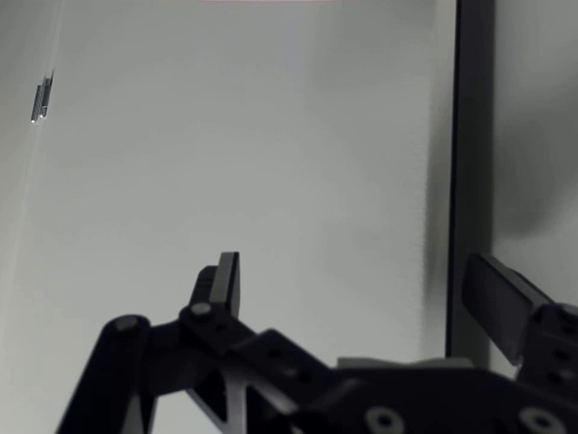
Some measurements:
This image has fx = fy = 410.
Question: What's the camera depth reading for the spot at pixel (255, 361)? Tell me briefly.
Answer: 93 millimeters or so.

Question: closer one? the spot at pixel (509, 252) / the spot at pixel (74, 17)
Tell me briefly.
Answer: The spot at pixel (509, 252) is closer to the camera.

Question: What's the depth of the spot at pixel (546, 148) in this frame? Tell me briefly.
Answer: The camera is 171 millimeters from the spot at pixel (546, 148).

Question: does the spot at pixel (35, 131) sit further than 300 millimeters away from the lens
Answer: Yep.

